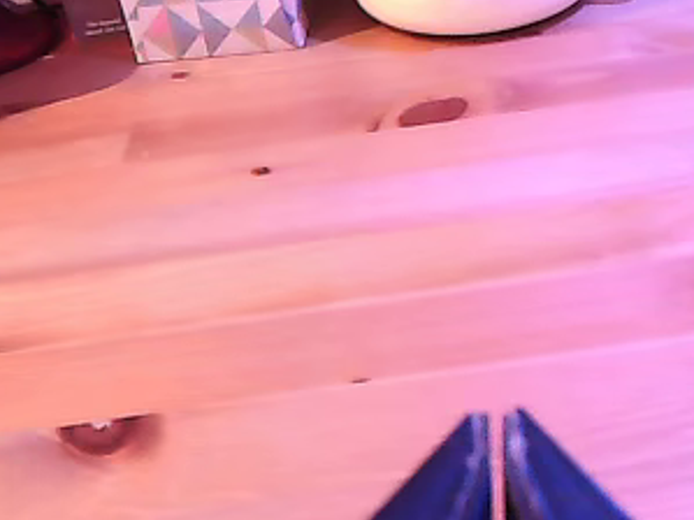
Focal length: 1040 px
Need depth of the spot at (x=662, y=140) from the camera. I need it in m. 0.440
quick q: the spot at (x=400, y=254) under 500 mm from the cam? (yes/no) Yes
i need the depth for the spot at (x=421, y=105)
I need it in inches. 19.8
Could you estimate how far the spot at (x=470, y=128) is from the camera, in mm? 476
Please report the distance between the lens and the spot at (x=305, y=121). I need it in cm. 51.0
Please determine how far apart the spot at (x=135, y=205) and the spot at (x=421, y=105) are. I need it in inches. 5.6
